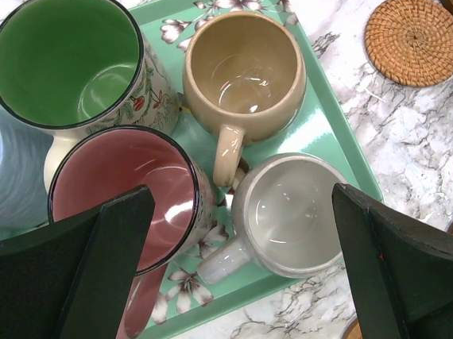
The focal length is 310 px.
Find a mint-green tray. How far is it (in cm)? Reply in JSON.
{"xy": [334, 136], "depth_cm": 30.9}
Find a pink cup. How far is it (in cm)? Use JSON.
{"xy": [119, 184], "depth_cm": 25.4}
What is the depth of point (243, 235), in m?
0.21
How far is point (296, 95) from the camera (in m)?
0.23
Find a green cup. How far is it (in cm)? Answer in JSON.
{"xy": [67, 53], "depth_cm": 25.1}
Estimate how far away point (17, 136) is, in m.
0.23
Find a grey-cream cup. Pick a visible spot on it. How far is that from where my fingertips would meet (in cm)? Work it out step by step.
Where the fingertips would meet: at (242, 191), depth ≈ 14.9 cm
Grey-cream cup: at (286, 216), depth ≈ 28.4 cm
Ahead = object depth - fingertip depth = 28.4 - 14.9 = 13.5 cm
Right of the fingertips ≈ 3.4 cm
Down from the fingertips ≈ 4.0 cm
Distance = √(ahead² + right² + down²) = √(13.5² + 3.4² + 4.0²) = 14.5 cm
